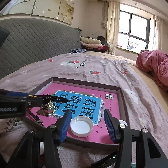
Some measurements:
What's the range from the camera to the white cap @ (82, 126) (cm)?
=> 16 cm
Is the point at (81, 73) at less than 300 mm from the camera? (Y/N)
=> N
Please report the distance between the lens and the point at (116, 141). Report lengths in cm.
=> 6 cm
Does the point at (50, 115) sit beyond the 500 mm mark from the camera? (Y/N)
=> N
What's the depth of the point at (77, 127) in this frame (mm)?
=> 154 mm
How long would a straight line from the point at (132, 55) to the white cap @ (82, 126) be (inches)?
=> 120 in
